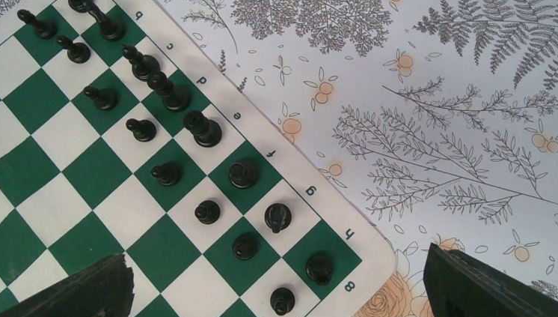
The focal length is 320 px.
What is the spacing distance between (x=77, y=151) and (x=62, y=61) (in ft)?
0.23

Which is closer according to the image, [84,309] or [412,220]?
[84,309]

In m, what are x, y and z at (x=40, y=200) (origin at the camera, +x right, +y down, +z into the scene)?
(-0.167, 0.029, 0.222)

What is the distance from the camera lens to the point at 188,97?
0.23 metres

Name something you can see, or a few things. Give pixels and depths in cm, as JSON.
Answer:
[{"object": "floral tablecloth", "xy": [446, 124], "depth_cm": 22.3}]

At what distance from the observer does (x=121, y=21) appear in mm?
243

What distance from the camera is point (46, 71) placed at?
0.782 ft

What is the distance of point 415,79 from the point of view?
0.751 ft

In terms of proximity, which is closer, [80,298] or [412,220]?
[80,298]

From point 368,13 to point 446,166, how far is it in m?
0.12

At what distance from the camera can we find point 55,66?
0.24 metres

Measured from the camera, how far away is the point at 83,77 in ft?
0.78

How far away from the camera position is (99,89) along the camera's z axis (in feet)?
0.77

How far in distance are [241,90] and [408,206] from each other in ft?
0.46

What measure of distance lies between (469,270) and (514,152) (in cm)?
18.4

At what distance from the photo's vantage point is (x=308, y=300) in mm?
207

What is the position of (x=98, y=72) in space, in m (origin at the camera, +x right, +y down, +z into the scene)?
(-0.135, -0.064, 0.237)

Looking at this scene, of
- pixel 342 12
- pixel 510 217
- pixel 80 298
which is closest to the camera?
pixel 80 298
